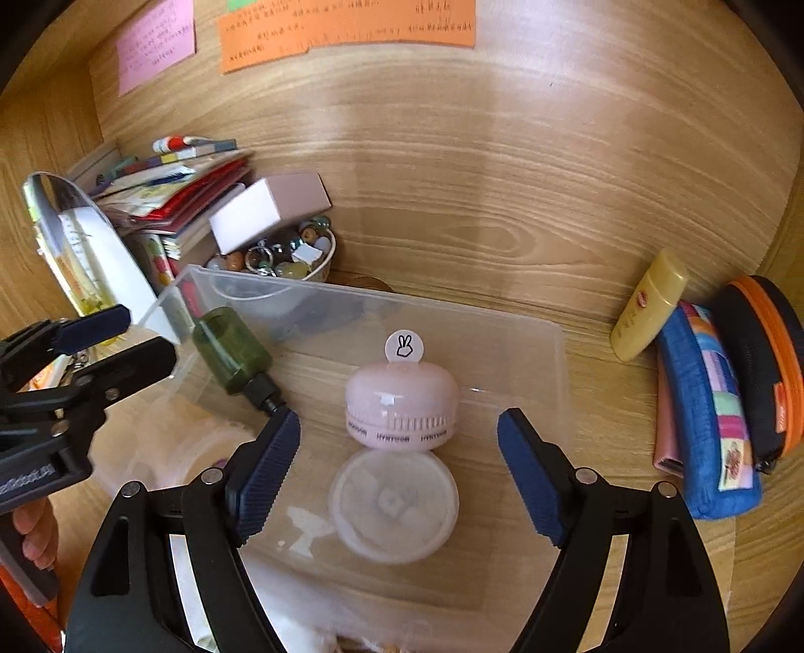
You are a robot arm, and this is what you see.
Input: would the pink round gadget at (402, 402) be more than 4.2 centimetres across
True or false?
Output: true
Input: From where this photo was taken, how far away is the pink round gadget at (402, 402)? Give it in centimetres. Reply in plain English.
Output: Close to 14.5 centimetres.
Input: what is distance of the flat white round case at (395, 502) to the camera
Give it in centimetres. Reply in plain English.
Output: 13.3 centimetres, roughly.
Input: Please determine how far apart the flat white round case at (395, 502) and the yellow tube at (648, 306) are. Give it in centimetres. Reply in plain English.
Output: Roughly 22.0 centimetres in a straight line.
